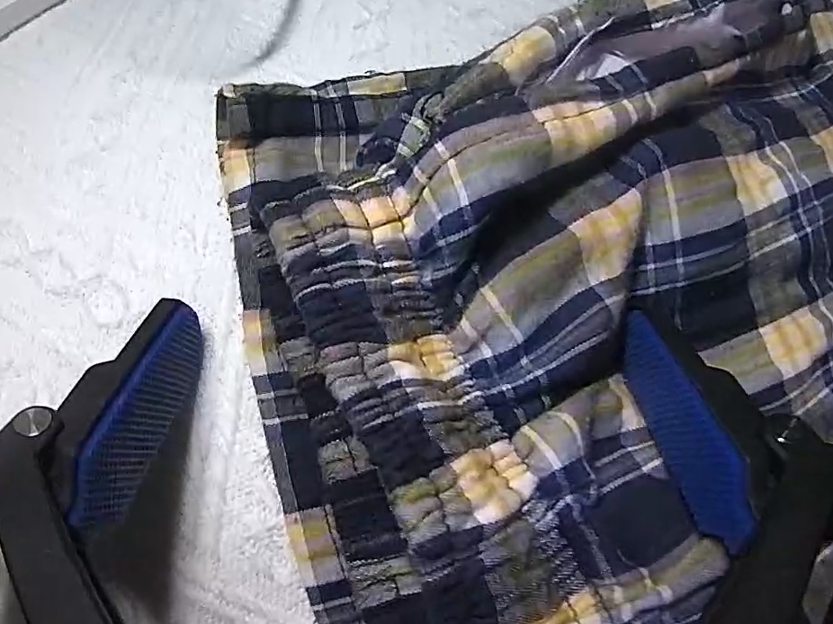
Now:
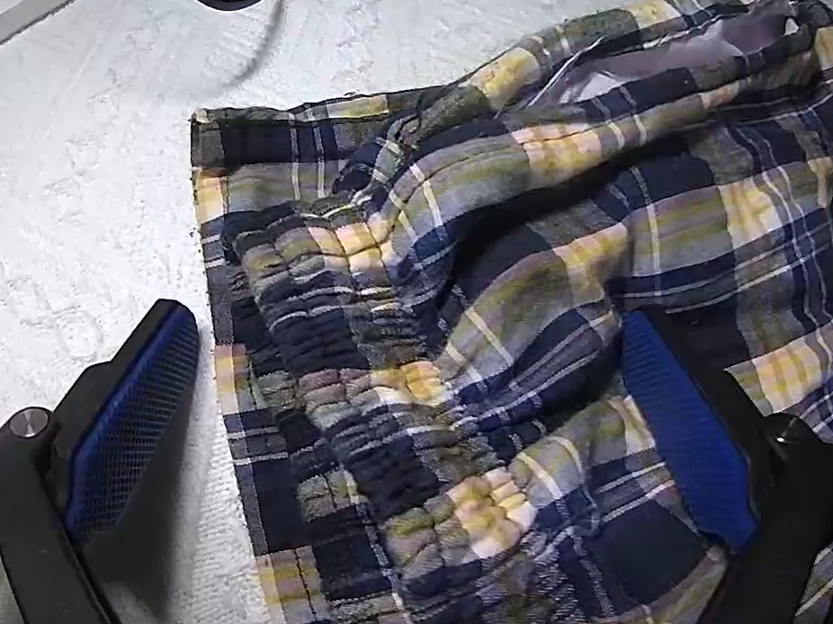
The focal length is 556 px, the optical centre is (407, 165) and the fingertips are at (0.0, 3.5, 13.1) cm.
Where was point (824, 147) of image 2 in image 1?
[831, 118]
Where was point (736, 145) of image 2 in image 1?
[738, 122]
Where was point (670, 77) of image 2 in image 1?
[677, 56]
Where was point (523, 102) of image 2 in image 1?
[542, 78]
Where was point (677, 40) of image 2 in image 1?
[683, 21]
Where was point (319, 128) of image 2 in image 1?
[341, 104]
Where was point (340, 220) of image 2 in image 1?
[365, 193]
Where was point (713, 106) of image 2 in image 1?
[716, 83]
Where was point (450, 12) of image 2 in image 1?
out of view
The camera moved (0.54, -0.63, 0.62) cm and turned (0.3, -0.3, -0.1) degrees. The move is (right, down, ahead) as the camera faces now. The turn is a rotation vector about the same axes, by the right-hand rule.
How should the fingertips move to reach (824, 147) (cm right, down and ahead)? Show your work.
In image 1: (831, 118)
Lens distortion: too large to triangulate
Estimated depth ≈ 13.1 cm
Right of the camera ≈ 12.4 cm
Down from the camera ≈ -0.5 cm
From the fingertips = (right, down, depth) - fingertips = (12.4, -0.5, 13.1) - (0.0, 3.5, 13.1) = (12.4, -4.0, 0.0) cm
If I closed now, would that point be between the fingertips? no
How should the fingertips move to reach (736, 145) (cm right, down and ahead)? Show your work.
In image 1: (738, 122)
Lens distortion: too large to triangulate
Estimated depth ≈ 11.8 cm
Right of the camera ≈ 8.0 cm
Down from the camera ≈ -0.5 cm
From the fingertips = (right, down, depth) - fingertips = (8.0, -0.5, 11.8) - (0.0, 3.5, 13.1) = (8.0, -4.0, -1.3) cm
If I closed now, would that point be between the fingertips? no
